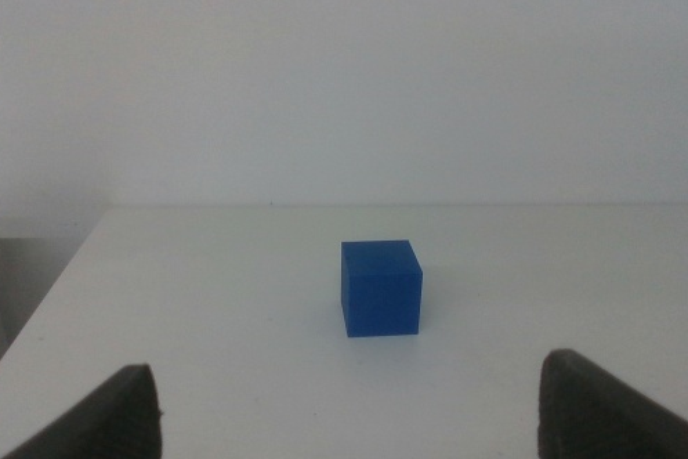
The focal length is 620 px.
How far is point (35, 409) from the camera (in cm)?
37.0
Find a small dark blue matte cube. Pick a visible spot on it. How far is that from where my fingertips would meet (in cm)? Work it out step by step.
Where the fingertips would meet: at (360, 397), depth ≈ 11.9 cm
Small dark blue matte cube: at (381, 275), depth ≈ 41.0 cm
Forward = object depth - fingertip depth = 41.0 - 11.9 = 29.1 cm
Right of the fingertips ≈ 2.3 cm
Down from the fingertips ≈ -0.9 cm
Distance = sqrt(forward^2 + right^2 + down^2) = sqrt(29.1^2 + 2.3^2 + (-0.9)^2) = 29.2 cm
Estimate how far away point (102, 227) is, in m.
0.612
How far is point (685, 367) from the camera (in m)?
0.407
